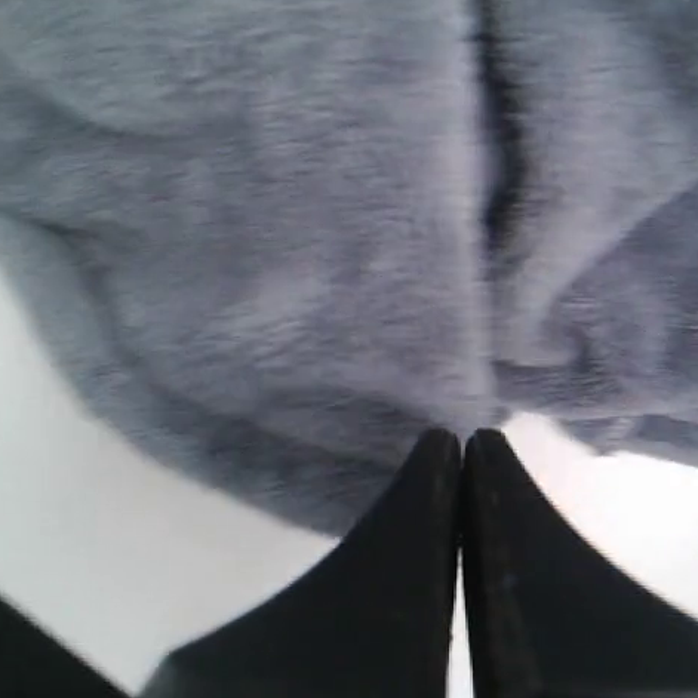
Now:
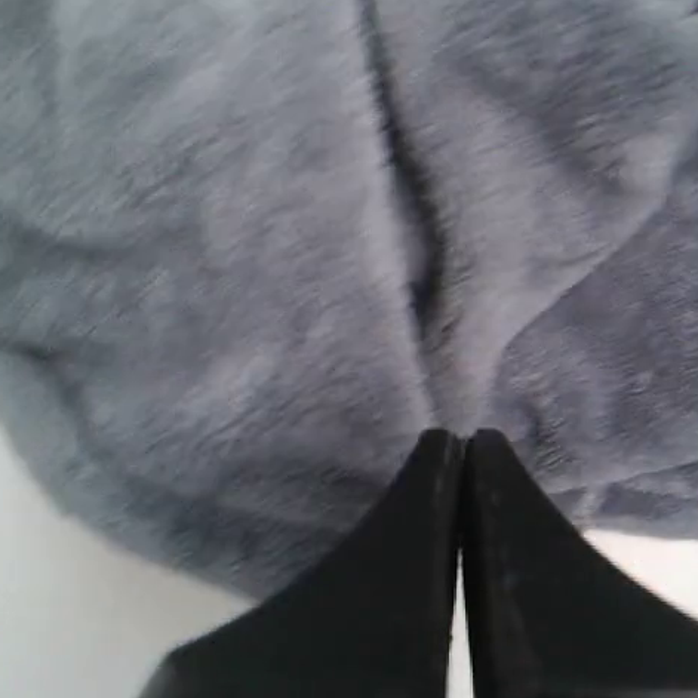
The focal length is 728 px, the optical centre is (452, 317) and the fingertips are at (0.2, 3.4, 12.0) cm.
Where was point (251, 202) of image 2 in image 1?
[316, 110]
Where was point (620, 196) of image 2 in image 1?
out of view
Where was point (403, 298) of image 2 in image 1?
[473, 234]
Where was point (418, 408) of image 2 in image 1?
[476, 348]
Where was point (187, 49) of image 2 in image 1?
out of view
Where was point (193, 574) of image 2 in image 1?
[227, 495]
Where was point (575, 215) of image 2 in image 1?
[674, 148]
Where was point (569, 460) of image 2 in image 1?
[611, 391]
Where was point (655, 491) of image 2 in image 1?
[693, 420]
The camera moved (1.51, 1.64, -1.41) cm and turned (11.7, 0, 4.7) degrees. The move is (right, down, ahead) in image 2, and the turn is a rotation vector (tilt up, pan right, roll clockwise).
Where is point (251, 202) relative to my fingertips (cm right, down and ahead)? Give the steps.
Same point in image 1: (316, 110)
Lens distortion: small
Without the rotation = (316, 110) rotated by (-11.7, 0, -4.7) degrees = (311, 275)
Shift in y = 275 − 202 = 73 px
Pixels from centre = 275 − 317 = -42 px
Depth = (focal length × move down − pixels from centre × move ahead) / shift = (728 × 1.64 − (-42) × (-1.41)) / 73 = (1193.92 − 59.22) / 73 = 1134.7 / 73 = 15.5 cm
Right of the camera = (x − centre x) × depth / focal length = (251 − 452) × 15.5 / 728 = -4.3 cm
Down from the camera = (y − centre y) × depth / focal length = (202 − 317) × 15.5 / 728 = -2.4 cm
From the fingertips = (right, down, depth) − fingertips = (-4.3, -2.4, 15.5) − (0.2, 3.4, 12.0) = (-4.5, -5.8, 3.5) cm
Would closing now pinch that exact spot? no
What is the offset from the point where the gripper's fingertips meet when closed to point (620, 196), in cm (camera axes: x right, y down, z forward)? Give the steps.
Same point in image 1: out of view, so can't triangulate
Estimated depth ≈ 16.6 cm
Right of the camera = (x − centre x) × depth / focal length = (620 − 452) × 16.6 / 728 = 3.8 cm
Down from the camera = (y − centre y) × depth / focal length = (196 − 317) × 16.6 / 728 = -2.8 cm
From the fingertips = (right, down, depth) − fingertips = (3.8, -2.8, 16.6) − (0.2, 3.4, 12.0) = (3.6, -6.2, 4.6) cm
Would closing now pinch that exact spot? no
